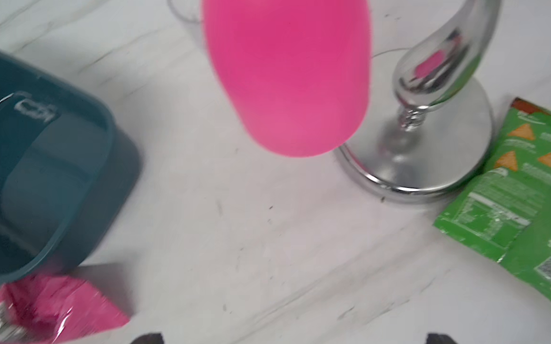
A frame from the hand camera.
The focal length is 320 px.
From where this photo was taken, how far away is the point at (88, 186)?
The point at (88, 186) has a depth from the camera of 0.272 m.
From where this photo was taken, how far away is the point at (44, 257)?
The point at (44, 257) has a depth from the camera of 0.262 m.
From where this photo was taken, how far away is the point at (62, 116)?
The point at (62, 116) has a depth from the camera of 0.383 m.
From where this photo was taken, how far away is the point at (471, 134)?
The point at (471, 134) has a depth from the camera of 0.274 m.
From where this photo was taken, how far away is the point at (522, 27)?
The point at (522, 27) has a depth from the camera of 0.324 m.
From where this photo was taken, how far away is the point at (303, 173)?
The point at (303, 173) has a depth from the camera of 0.311 m.
how far away is the point at (70, 295) from the camera in this shot
Along the camera's viewing axis, the point at (70, 295) is 0.288 m out.
